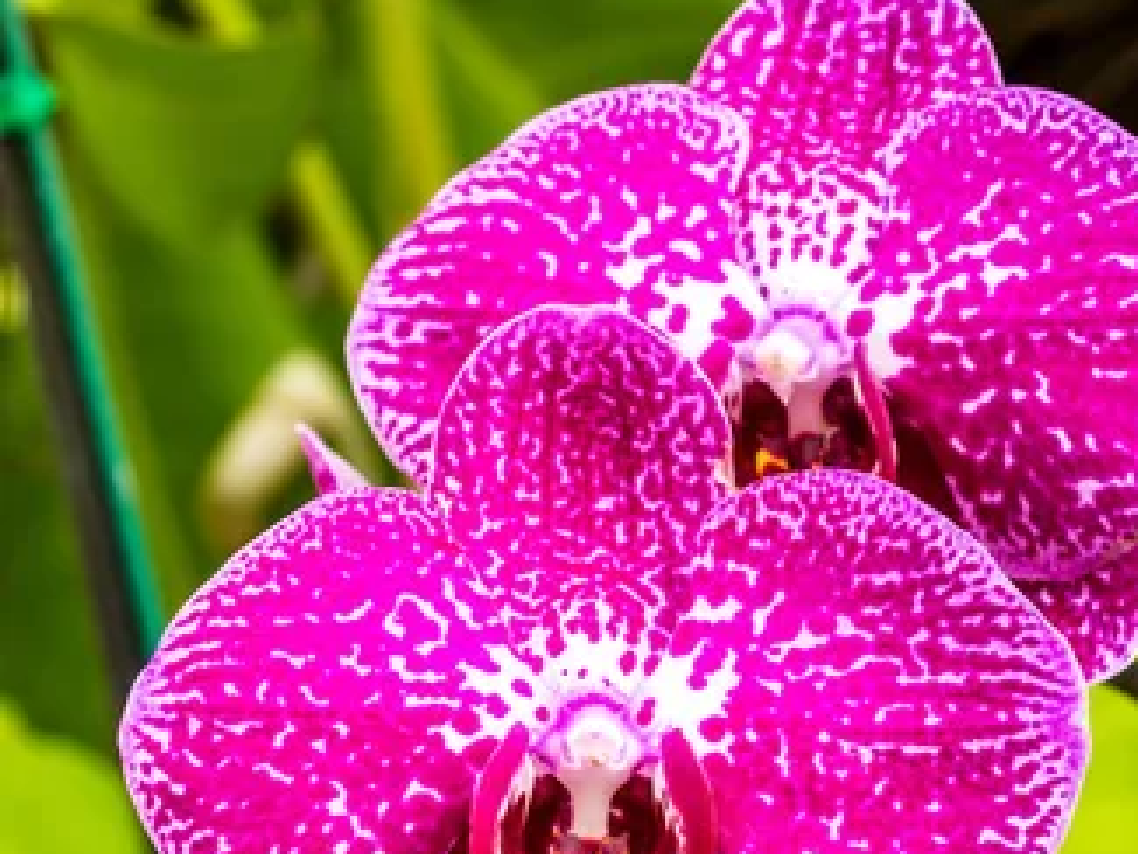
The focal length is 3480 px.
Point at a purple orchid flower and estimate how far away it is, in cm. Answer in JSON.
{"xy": [621, 729], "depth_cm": 32.2}
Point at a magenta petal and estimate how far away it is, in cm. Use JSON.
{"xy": [873, 729], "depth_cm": 32.0}
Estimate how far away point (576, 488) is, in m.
0.319
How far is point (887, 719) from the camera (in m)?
0.320
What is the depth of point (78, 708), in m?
0.603
